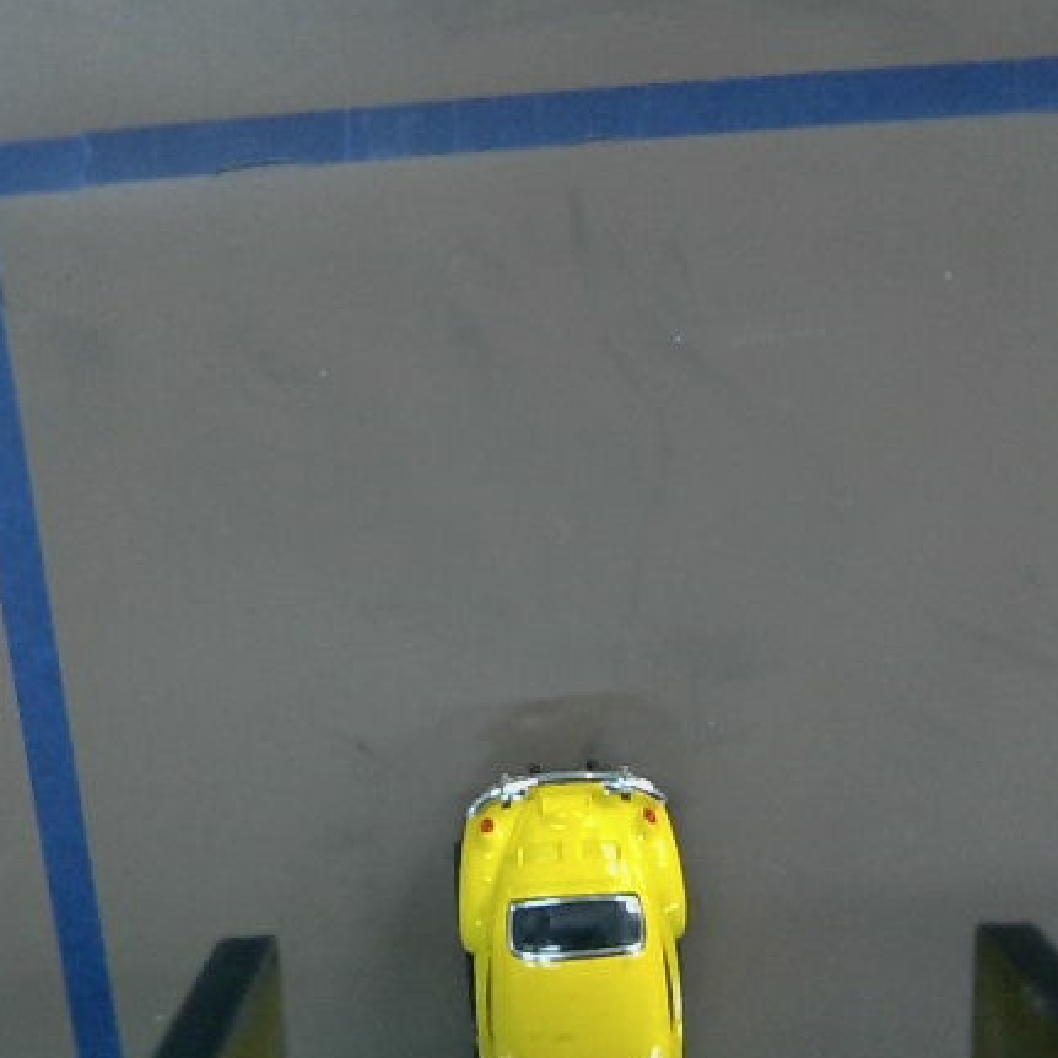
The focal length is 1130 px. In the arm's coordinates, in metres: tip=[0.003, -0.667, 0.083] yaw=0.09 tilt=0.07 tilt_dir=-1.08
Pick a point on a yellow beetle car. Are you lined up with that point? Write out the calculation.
Yellow beetle car: at (570, 870)
Where the gripper would land: (586, 776)
Error right in the image ≈ -0.003 m
Error up in the image ≈ -0.015 m
Image right, in the arm's axes = (cos(yaw), sin(yaw)) = (cos(0.09), sin(0.09)) = (0.996, 0.090)
Image up, in the arm's axes = (-sin(yaw), cos(yaw)) = (-0.090, 0.996)
Move = error right × image right + error up × image up = -0.003 × (0.996, 0.090) + (-0.015) × (-0.090, 0.996) = (-0.002, -0.015) m
Target = tip + move = (0.003, -0.667) + (-0.002, -0.015) = (0.001, -0.682) m
Length of the move = √((-0.002)² + (-0.015)²) = 0.015 m
Lined up (within 0.02 m)? 0.015 < 0.02, so yes
